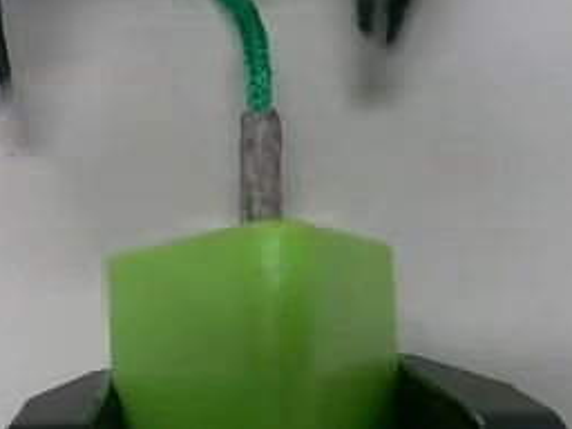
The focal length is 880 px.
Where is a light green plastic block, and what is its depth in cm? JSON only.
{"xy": [253, 334], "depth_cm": 7.9}
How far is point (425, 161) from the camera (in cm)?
10.8
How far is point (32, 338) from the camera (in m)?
0.104
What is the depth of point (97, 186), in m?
0.109
